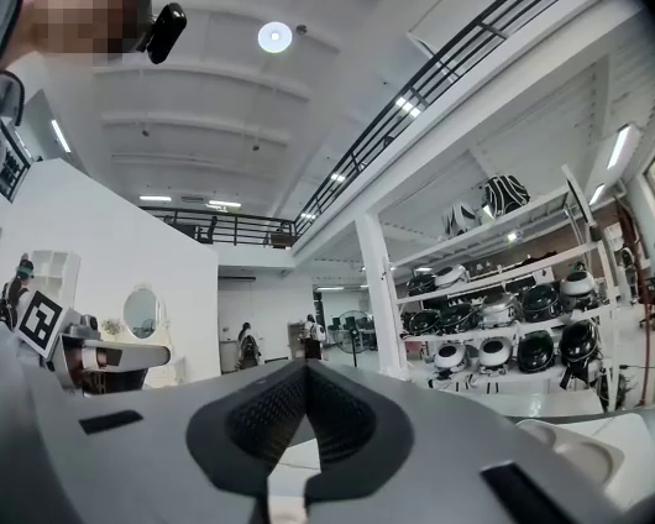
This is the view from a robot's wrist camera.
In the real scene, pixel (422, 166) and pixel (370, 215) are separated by 0.91 metres, point to point.
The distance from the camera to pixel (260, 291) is 4.81 metres.
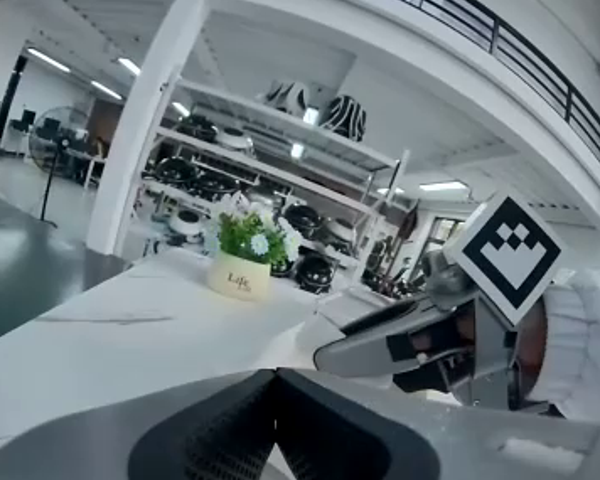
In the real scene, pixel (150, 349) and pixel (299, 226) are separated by 1.77 metres, point to point.
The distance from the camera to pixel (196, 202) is 1.85 metres.
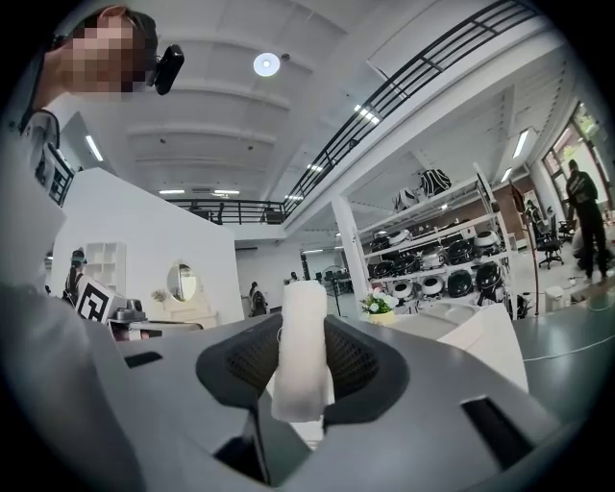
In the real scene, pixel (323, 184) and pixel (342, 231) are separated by 1.01 metres, point to point.
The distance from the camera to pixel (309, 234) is 5.22 metres.
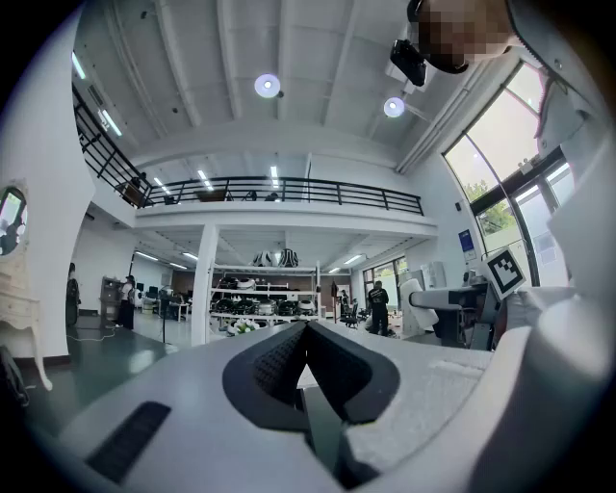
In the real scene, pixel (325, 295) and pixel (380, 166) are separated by 5.15 metres, point to point.
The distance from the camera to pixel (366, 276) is 5.84 metres.
